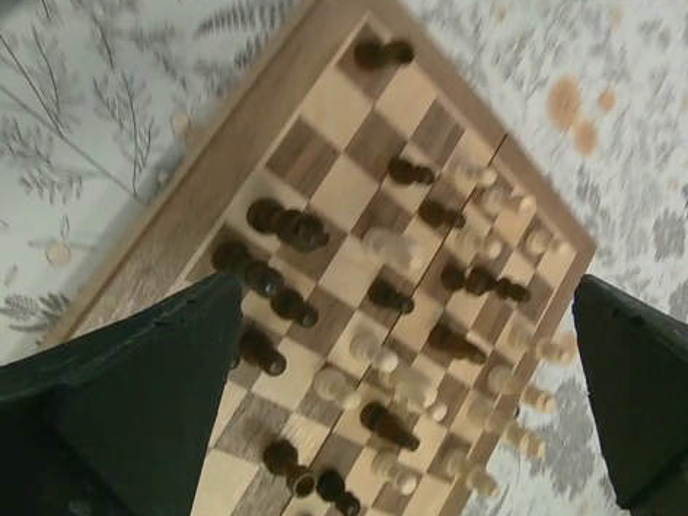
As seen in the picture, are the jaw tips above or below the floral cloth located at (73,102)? below
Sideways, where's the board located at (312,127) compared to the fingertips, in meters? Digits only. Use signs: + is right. -0.046
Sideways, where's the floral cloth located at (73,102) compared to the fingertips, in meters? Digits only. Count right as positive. -0.140
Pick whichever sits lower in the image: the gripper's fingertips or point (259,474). point (259,474)
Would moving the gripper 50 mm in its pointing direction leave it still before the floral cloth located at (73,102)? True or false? true
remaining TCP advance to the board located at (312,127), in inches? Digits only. 5.0
